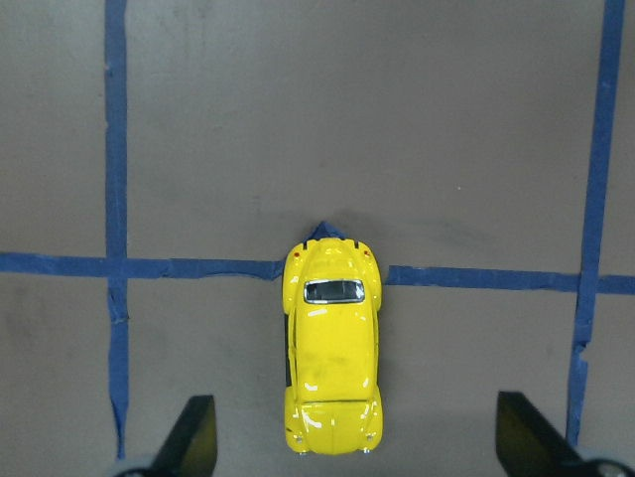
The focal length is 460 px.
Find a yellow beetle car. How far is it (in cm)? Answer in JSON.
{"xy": [331, 282], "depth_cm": 20.3}
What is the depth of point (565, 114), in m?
0.226
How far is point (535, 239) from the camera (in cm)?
23.2
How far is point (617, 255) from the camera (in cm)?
23.4
